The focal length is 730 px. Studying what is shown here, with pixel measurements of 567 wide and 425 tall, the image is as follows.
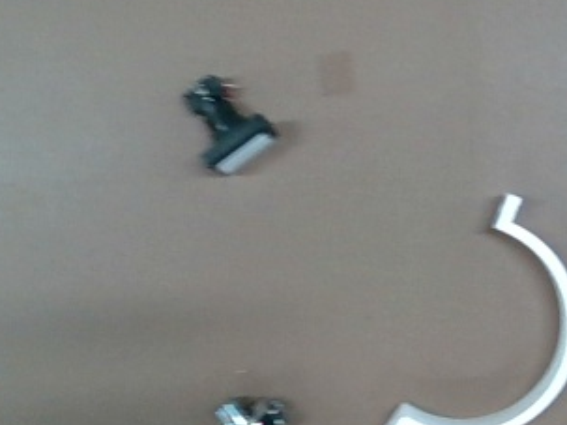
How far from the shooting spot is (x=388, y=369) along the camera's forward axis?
51.3 centimetres

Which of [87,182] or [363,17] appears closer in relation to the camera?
[363,17]

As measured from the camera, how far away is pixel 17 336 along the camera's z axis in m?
0.554

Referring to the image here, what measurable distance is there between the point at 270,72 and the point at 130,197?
13.5 cm

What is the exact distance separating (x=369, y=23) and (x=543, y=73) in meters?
0.125

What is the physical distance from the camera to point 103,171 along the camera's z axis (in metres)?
0.539

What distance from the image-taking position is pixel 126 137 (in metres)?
0.536

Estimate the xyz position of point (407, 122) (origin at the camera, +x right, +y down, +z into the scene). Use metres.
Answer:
(0.087, -0.063, 0.505)

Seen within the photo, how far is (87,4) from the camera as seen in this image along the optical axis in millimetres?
536

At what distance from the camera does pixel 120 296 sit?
1.775 feet

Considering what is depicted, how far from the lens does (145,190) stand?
1.755ft

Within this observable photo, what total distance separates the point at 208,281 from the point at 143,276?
0.048 meters

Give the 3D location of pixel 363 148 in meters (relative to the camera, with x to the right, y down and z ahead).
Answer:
(0.057, -0.044, 0.510)

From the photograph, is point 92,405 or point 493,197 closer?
point 493,197

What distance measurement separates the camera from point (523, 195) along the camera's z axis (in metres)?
0.494

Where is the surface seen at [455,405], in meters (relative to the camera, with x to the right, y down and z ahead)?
(0.124, 0.139, 0.506)

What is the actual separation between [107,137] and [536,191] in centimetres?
30.6

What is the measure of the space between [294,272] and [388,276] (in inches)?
2.63

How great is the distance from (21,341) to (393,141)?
1.015 feet

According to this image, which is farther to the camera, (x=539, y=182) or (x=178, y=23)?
(x=178, y=23)

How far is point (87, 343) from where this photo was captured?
1.792 ft
